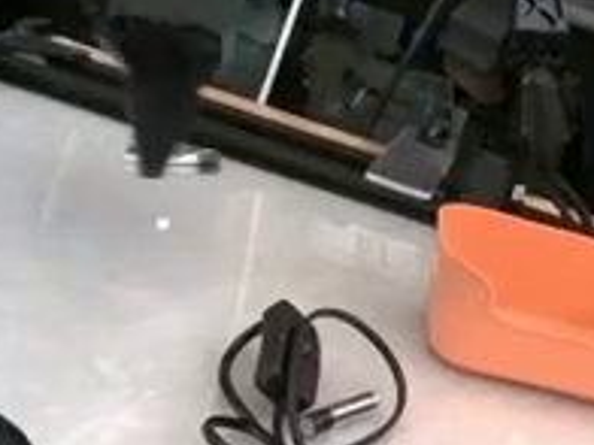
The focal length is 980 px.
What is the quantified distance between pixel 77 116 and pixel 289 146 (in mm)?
146

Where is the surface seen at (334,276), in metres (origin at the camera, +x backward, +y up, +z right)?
(-0.568, -0.032, 0.024)

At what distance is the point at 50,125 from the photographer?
2.260 feet

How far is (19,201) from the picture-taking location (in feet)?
1.846

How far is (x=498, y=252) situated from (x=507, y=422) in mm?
147

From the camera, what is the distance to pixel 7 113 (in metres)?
0.688

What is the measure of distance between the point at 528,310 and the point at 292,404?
23.2 cm

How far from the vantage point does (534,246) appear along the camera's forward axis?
57.8cm

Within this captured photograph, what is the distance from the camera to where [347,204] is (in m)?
0.690

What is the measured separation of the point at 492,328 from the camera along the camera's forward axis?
1.602 feet

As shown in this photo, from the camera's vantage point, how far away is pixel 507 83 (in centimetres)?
65.8

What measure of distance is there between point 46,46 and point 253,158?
0.190 metres

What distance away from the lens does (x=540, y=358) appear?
19.32 inches

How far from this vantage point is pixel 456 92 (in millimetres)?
697

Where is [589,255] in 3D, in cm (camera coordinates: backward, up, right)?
(-57.7, -1.9, 17.8)

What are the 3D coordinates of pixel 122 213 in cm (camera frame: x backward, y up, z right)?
(-57.9, 0.3, -9.4)
